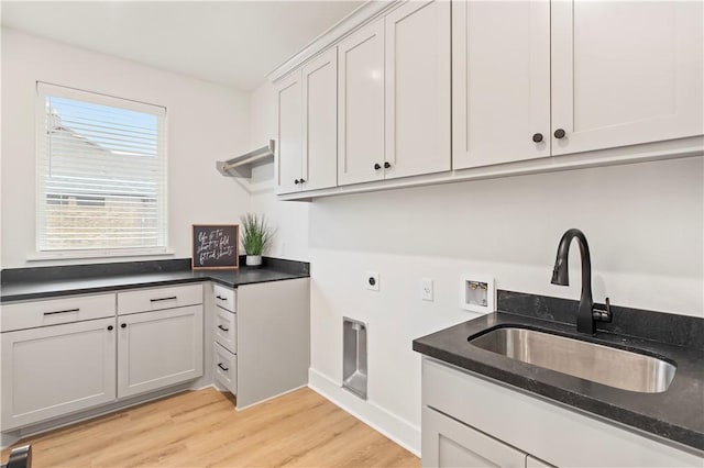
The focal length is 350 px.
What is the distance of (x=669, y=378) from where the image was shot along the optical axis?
1.05 m

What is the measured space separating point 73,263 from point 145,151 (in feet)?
3.40

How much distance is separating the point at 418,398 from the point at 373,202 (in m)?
1.18

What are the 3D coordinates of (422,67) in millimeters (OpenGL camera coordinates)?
(311, 730, -1549)

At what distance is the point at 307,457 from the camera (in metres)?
1.94

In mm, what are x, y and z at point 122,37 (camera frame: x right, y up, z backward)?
(-1618, 1385, -2492)

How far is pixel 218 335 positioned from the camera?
2664 millimetres

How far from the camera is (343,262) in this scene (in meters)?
2.48

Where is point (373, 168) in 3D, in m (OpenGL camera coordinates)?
(0.11, 0.33, -1.79)

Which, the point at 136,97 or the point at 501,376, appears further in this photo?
the point at 136,97

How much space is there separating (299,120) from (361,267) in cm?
105

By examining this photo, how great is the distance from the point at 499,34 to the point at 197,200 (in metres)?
2.76

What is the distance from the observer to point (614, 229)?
4.29 ft

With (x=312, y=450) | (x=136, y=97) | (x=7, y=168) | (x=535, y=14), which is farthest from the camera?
(x=136, y=97)

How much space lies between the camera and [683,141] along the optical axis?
0.95 m

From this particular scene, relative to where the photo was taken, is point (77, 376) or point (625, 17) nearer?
point (625, 17)

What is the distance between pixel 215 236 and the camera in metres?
3.19

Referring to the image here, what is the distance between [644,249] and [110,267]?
330cm

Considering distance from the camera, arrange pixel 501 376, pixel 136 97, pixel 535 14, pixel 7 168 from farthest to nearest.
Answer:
pixel 136 97
pixel 7 168
pixel 535 14
pixel 501 376

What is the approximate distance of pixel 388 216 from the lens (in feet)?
7.03

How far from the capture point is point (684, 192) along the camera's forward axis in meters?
1.16

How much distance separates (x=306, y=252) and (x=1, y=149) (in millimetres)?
2150

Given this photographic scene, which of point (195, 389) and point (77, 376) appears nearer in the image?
point (77, 376)
